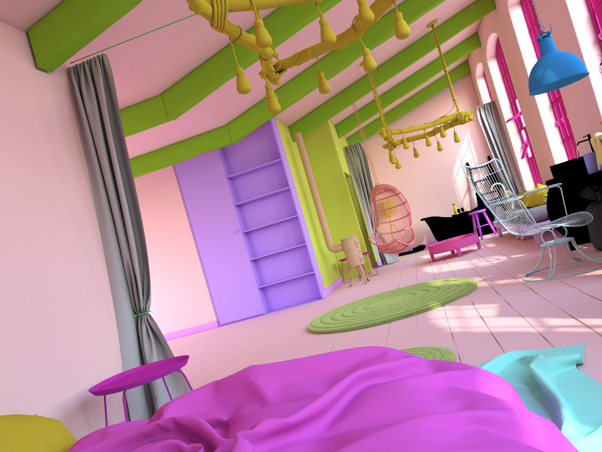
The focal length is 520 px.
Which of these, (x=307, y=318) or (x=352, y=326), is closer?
(x=352, y=326)

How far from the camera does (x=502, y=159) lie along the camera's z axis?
10.9 meters

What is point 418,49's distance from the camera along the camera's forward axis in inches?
355

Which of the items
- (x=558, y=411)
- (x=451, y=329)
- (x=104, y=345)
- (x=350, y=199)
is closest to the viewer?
(x=558, y=411)

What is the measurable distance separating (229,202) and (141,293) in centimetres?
473

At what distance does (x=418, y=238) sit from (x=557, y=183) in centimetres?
808

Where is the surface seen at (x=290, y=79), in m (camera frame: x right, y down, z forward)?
(-0.15, -2.17, 7.41)

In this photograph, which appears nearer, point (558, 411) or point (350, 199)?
point (558, 411)

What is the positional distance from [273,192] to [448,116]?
3106mm

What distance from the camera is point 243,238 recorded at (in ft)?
28.0

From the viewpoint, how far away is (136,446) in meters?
1.82

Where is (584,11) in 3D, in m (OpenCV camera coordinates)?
(3.14, -2.45, 5.79)

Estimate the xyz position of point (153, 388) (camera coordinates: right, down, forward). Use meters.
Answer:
(-1.05, 1.12, 3.72)

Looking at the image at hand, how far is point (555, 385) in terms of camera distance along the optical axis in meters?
2.30

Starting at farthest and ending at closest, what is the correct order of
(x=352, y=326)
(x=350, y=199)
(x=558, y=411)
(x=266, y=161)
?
(x=350, y=199) → (x=266, y=161) → (x=352, y=326) → (x=558, y=411)

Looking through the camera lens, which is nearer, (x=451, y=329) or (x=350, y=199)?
(x=451, y=329)

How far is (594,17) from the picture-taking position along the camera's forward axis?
5715mm

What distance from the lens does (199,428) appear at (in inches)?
66.3

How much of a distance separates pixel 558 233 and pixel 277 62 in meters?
5.61

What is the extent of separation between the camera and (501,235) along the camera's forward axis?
1018cm

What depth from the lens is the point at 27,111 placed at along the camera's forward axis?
3.51 meters

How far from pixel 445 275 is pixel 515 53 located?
13.4ft

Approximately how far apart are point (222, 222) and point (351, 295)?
2446 millimetres
